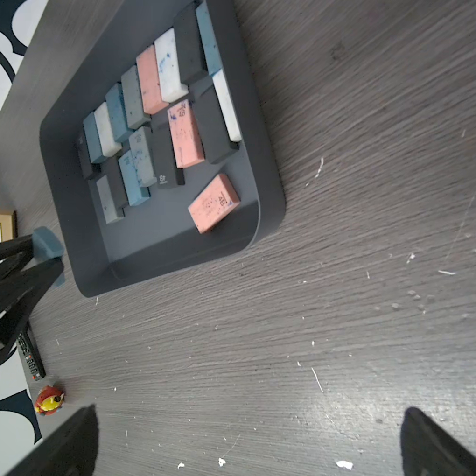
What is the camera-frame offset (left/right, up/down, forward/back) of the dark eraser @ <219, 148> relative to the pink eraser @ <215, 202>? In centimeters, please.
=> 0.4 to the right, 3.7 up, 1.0 back
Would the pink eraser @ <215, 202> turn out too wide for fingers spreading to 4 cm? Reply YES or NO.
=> NO
